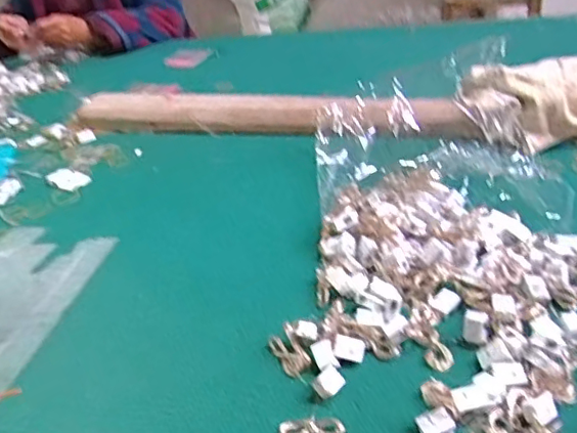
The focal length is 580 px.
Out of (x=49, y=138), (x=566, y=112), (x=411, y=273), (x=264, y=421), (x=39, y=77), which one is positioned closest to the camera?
(x=264, y=421)

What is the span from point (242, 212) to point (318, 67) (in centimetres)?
94.1

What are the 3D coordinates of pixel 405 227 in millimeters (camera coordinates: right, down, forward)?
(138, 13, 675)

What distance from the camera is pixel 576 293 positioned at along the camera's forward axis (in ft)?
1.91

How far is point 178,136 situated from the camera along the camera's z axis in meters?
1.02

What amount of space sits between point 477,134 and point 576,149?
169 millimetres

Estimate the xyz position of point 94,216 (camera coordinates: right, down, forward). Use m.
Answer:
(-0.277, 0.000, 0.832)

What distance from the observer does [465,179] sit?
77.9cm

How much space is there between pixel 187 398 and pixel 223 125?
0.58 metres

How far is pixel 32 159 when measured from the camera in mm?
997

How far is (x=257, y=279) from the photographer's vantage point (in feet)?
2.20

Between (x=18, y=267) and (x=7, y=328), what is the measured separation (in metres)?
0.11

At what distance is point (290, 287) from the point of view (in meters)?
0.66

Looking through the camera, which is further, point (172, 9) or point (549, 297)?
point (172, 9)

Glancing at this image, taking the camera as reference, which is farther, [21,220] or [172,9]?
[172,9]

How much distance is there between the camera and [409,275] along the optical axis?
2.078 feet

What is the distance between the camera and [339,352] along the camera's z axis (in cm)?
55.4

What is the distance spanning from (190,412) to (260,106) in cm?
62.2

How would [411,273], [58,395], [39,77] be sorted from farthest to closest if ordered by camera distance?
[39,77], [411,273], [58,395]

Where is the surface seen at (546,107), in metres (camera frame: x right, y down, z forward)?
(0.370, -0.155, 0.819)

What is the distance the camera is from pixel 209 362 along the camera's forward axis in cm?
57.9

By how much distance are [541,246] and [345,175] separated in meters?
0.27

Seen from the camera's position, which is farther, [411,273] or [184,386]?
[411,273]
